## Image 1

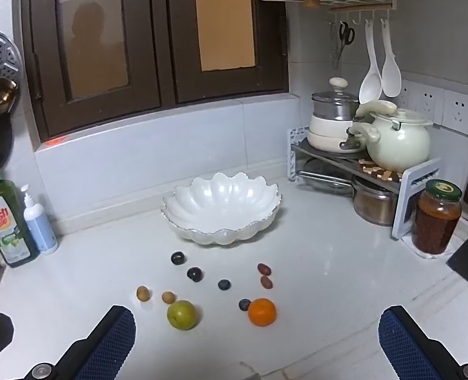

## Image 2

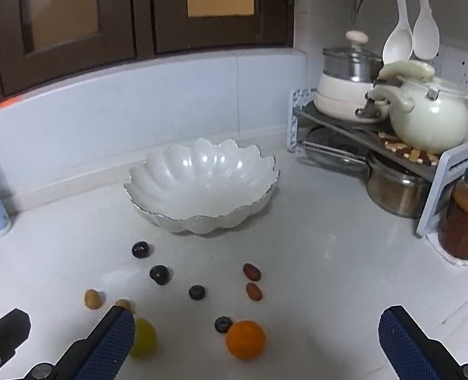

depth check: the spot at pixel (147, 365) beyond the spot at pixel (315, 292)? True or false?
False

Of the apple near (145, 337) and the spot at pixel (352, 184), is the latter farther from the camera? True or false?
True

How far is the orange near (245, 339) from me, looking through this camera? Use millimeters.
The orange near (245, 339) sits about 295 mm away.

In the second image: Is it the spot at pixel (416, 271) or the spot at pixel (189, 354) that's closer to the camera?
the spot at pixel (189, 354)

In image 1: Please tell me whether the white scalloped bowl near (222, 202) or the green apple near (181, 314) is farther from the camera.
The white scalloped bowl, by depth.

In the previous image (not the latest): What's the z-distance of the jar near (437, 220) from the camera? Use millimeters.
Depth: 490 mm.

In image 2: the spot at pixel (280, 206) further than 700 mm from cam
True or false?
False

